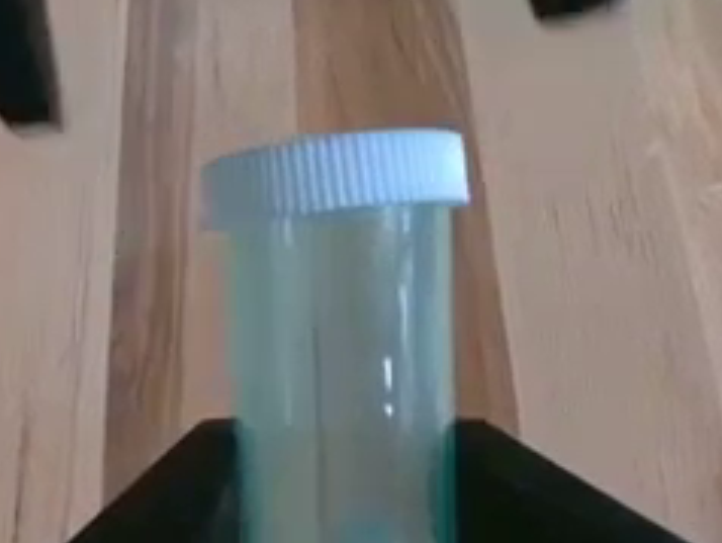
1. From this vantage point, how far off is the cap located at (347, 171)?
roughly 9.0 cm
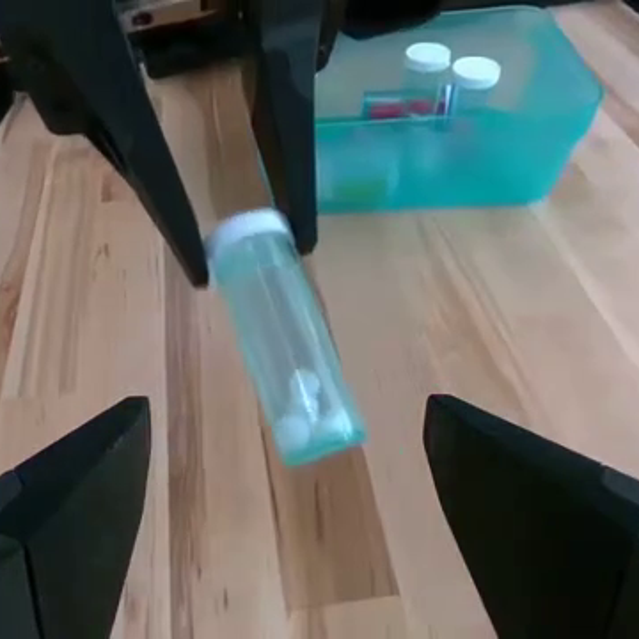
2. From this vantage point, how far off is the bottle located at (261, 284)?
roughly 14.6 cm
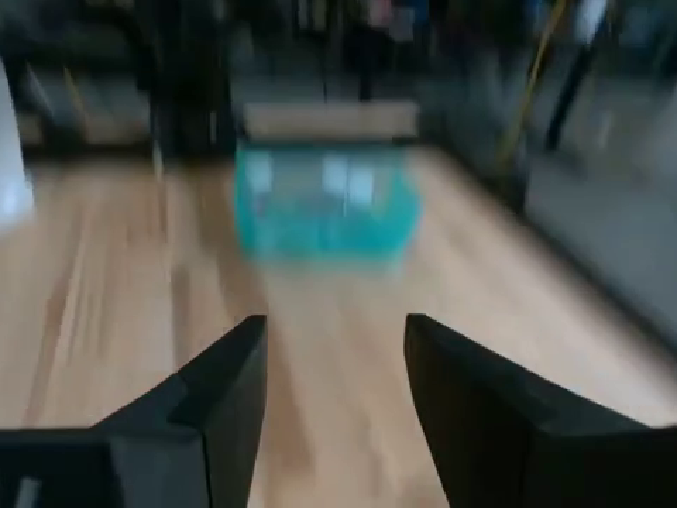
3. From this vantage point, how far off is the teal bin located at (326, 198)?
roughly 44.9 cm
